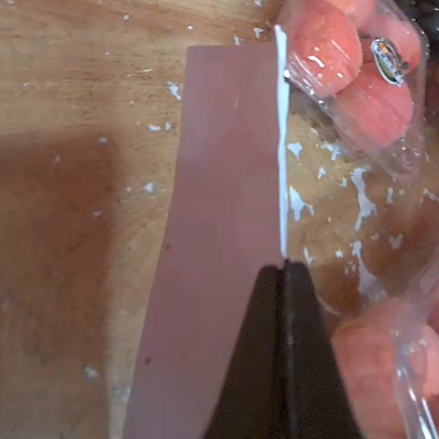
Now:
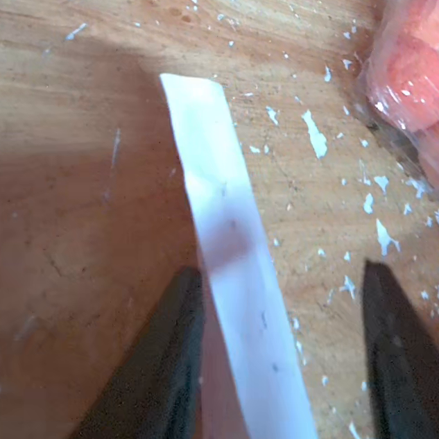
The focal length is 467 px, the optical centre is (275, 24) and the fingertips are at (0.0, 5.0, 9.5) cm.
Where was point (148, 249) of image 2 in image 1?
[27, 245]
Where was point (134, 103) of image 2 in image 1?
[7, 89]
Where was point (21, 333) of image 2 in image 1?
out of view
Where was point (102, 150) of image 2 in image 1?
out of view
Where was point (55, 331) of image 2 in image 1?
out of view
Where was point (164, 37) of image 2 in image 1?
[43, 15]
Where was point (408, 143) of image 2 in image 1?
[319, 108]
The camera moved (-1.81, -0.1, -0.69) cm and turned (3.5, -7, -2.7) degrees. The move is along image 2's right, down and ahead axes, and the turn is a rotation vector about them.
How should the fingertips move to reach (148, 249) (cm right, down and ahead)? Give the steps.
In image 1: (27, 245)
Lens distortion: small
With the camera's turn undone = (27, 245) rotated by (-3.5, 7, 2.7) degrees = (80, 257)
Disparity in x = 80 − 148 = -68 px
Pixels from centre = 80 − 275 = -195 px
Depth = (focal length × move right − pixels from centre × move ahead) ÷ disparity = (467 × (-1.81) − (-195) × (-0.69)) ÷ (-68) = (-845.27 − 134.55) ÷ (-68) = -979.82 ÷ (-68) = 14.4 cm
Right of the camera ≈ -3.9 cm
Down from the camera ≈ 6.5 cm
Offset = (right, down, depth) − fingertips = (-3.9, 6.5, 14.4) − (0.0, 5.0, 9.5) = (-3.9, 1.5, 4.9) cm
Between the fingers? no
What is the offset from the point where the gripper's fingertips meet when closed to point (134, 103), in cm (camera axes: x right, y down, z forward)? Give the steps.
In image 1: (7, 89)
Lens distortion: small
With the camera's turn undone = (7, 89) rotated by (-3.5, 7, 2.7) degrees = (73, 103)
Disparity in x = 73 − 134 = -61 px
Pixels from centre = 73 − 275 = -202 px
Depth = (focal length × move right − pixels from centre × move ahead) ÷ disparity = (467 × (-1.81) − (-202) × (-0.69)) ÷ (-61) = (-845.27 − 139.38) ÷ (-61) = -984.65 ÷ (-61) = 16.1 cm
Right of the camera = (x − centre x) × depth ÷ focal length = (134 − 275) × 16.1 ÷ 467 = -4.9 cm
Down from the camera = (y − centre y) × depth ÷ focal length = (103 − 24) × 16.1 ÷ 467 = 2.7 cm
Offset = (right, down, depth) − fingertips = (-4.9, 2.7, 16.1) − (0.0, 5.0, 9.5) = (-4.9, -2.3, 6.6) cm
Between the fingers? no
